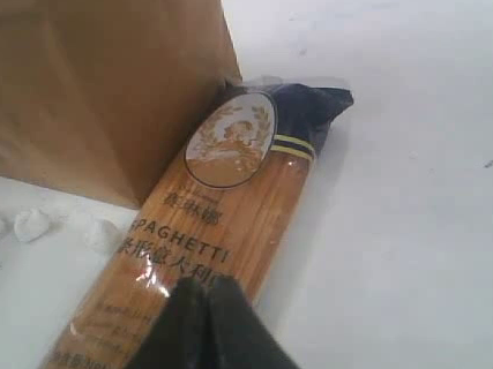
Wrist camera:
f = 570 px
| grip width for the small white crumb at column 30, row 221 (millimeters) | 21 |
